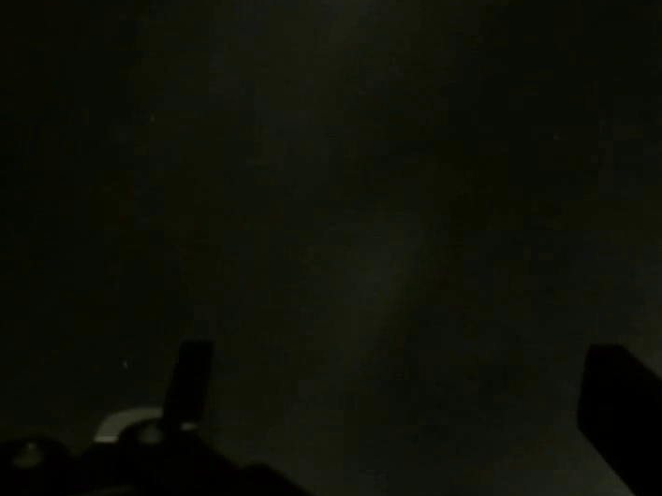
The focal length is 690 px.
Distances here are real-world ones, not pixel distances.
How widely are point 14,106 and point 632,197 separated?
0.251 metres

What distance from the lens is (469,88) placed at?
10.99 inches

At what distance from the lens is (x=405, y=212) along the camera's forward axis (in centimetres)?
27.4

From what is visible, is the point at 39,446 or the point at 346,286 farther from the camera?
the point at 346,286

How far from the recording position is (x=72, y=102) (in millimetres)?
290

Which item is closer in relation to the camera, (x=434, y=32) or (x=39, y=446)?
(x=39, y=446)

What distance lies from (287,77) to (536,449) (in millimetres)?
175

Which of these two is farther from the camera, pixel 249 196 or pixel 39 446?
pixel 249 196

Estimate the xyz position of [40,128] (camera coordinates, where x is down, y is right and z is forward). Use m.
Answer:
(-0.051, -0.125, 0.288)

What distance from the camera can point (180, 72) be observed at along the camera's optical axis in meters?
0.296

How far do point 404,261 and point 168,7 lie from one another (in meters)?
0.150

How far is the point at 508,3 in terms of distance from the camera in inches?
11.10

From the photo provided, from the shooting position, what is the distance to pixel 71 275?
0.283m

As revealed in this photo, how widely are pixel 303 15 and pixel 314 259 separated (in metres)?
0.104

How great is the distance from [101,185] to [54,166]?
0.023 metres

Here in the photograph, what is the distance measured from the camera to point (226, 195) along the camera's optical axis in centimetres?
28.6

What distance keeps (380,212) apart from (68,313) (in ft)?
0.448

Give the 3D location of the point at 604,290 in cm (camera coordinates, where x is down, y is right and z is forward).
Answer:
(1.6, 9.9, 26.0)

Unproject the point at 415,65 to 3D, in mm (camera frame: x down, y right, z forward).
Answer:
(-73, 33, 283)

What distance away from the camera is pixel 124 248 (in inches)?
11.19

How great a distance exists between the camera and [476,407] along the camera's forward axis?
10.15 inches
